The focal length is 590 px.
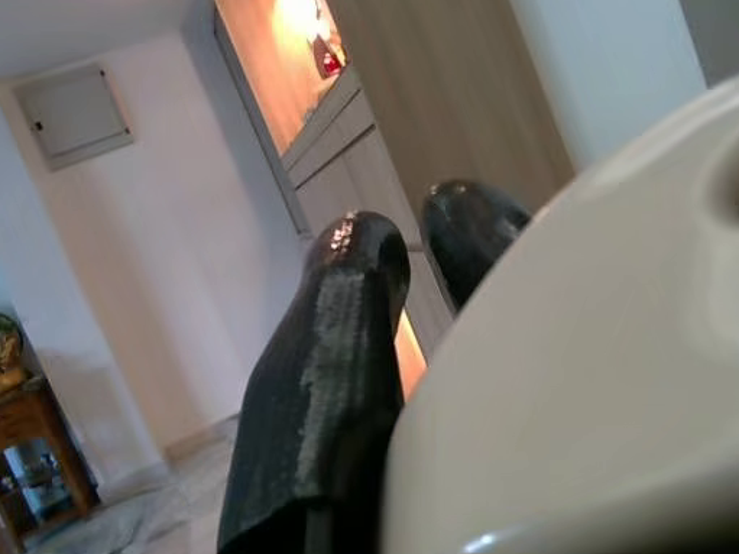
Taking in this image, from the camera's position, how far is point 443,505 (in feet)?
0.270

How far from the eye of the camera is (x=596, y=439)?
0.227 ft

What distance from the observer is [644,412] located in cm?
6.6

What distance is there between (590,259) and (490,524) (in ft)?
0.118

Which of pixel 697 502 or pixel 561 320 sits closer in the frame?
pixel 697 502

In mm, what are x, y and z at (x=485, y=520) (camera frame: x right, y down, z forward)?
(15, 30, 75)

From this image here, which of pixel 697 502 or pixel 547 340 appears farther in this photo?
pixel 547 340

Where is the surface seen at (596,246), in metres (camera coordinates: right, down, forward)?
(0.030, -0.004, 0.077)

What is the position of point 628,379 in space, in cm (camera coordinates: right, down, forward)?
(3.1, 1.2, 7.0)

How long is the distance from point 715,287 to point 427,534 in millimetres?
49

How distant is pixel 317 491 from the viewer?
0.093m

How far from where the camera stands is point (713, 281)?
68 mm

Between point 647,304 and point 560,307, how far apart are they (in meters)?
0.011

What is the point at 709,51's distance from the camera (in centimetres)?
94.7

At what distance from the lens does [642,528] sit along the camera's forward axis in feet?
0.202

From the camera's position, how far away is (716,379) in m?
0.062

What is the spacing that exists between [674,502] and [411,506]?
0.039 metres

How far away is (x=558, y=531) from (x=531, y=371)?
0.81 inches

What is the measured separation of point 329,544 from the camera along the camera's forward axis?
9.0 cm

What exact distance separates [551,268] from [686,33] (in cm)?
109.4
